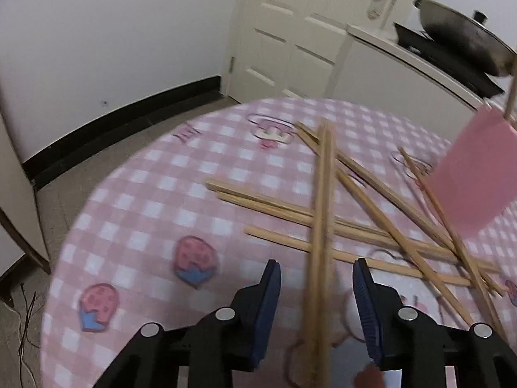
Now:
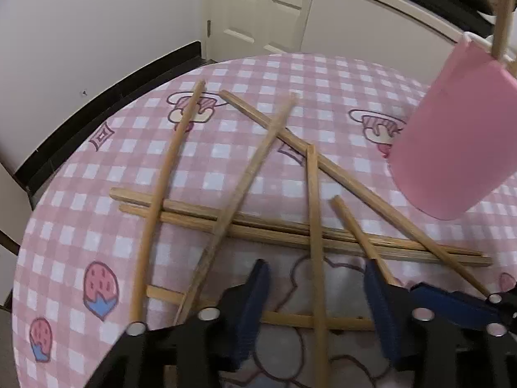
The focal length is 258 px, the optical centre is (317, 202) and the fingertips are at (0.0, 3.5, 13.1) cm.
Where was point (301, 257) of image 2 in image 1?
[373, 250]
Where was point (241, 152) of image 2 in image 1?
[320, 171]
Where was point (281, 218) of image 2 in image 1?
[355, 221]
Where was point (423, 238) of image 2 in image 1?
[453, 246]
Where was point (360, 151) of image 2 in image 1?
[403, 183]
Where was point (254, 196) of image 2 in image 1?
[334, 203]
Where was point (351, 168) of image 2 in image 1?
[400, 194]
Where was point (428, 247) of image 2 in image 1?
[457, 254]
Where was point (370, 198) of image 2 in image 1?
[417, 216]
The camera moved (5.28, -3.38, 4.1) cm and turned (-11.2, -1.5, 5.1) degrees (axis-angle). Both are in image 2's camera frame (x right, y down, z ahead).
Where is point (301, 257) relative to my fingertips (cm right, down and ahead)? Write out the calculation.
In image 1: (373, 250)
Lens distortion: small
With the camera's turn undone = (373, 250) rotated by (11.2, 1.5, -5.1) degrees = (381, 194)
Shift in x = 381 - 301 = 80 px
Pixels from centre = 381 - 317 = 64 px
Depth = (focal length × move right - pixels from centre × move ahead) / shift = (258 × 5.28 - 64 × 4.1) / 80 = (1362.24 - 262.4) / 80 = 1099.84 / 80 = 13.7 cm
Right of the camera = (x - centre x) × depth / focal length = (301 - 317) × 13.7 / 258 = -0.8 cm
Down from the camera = (y - centre y) × depth / focal length = (257 - 202) × 13.7 / 258 = 2.9 cm
From the fingertips = (right, down, depth) - fingertips = (-0.8, 2.9, 13.7) - (0.0, 3.5, 13.1) = (-0.8, -0.6, 0.6) cm
Between the fingers? maybe
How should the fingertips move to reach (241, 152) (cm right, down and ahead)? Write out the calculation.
In image 1: (320, 171)
Lens distortion: small
With the camera's turn undone = (320, 171) rotated by (11.2, 1.5, -5.1) degrees = (322, 117)
Shift in x = 322 - 241 = 81 px
Pixels from centre = 322 - 317 = 5 px
Depth = (focal length × move right - pixels from centre × move ahead) / shift = (258 × 5.28 - 5 × 4.1) / 81 = (1362.24 - 20.5) / 81 = 1341.74 / 81 = 16.6 cm
Right of the camera ≈ -5.1 cm
Down from the camera ≈ -3.4 cm
From the fingertips = (right, down, depth) - fingertips = (-5.1, -3.4, 16.6) - (0.0, 3.5, 13.1) = (-5.1, -6.9, 3.5) cm
Between the fingers? no
